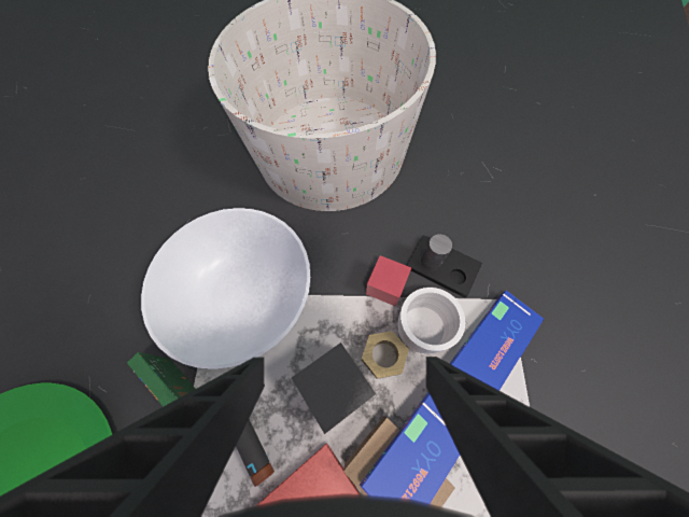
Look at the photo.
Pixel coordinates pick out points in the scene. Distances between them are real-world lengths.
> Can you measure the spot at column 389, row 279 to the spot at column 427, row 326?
6.4 centimetres.
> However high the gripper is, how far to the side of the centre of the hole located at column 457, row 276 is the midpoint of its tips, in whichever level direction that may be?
15.4 centimetres.
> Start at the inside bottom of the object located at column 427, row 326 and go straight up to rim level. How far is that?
4.3 centimetres.
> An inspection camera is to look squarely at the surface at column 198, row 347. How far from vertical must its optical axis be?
54°.
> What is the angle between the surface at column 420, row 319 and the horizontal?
0°.
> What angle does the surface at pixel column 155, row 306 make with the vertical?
25°.
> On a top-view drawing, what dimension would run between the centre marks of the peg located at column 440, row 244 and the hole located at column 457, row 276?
3.1 centimetres.
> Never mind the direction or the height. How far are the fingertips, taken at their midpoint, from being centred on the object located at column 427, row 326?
9.0 centimetres.
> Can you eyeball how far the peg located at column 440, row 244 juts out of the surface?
4.2 centimetres.
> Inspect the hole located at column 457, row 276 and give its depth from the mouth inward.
0.6 centimetres.
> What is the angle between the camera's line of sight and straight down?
23°.
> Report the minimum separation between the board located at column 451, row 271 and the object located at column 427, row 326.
2.4 centimetres.
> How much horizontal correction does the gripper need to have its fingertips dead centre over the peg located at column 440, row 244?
14.9 centimetres.
